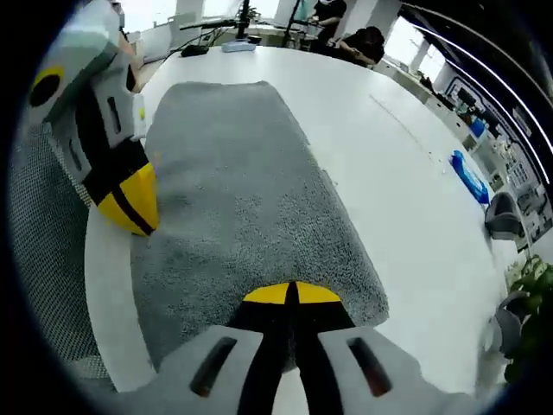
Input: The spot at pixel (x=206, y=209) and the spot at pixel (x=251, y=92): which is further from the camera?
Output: The spot at pixel (x=251, y=92)
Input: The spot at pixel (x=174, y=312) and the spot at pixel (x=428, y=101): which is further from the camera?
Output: The spot at pixel (x=428, y=101)
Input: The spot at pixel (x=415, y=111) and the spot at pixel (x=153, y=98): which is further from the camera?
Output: The spot at pixel (x=415, y=111)
